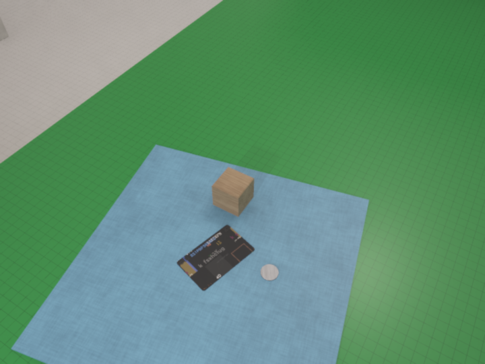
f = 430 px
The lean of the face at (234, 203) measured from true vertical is 0 deg.
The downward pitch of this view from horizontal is 48 deg.
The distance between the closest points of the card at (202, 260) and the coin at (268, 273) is 24 millimetres.
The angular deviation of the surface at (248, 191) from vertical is 1 deg.
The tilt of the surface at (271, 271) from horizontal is 0 deg.
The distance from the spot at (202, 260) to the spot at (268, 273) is 83 millimetres.
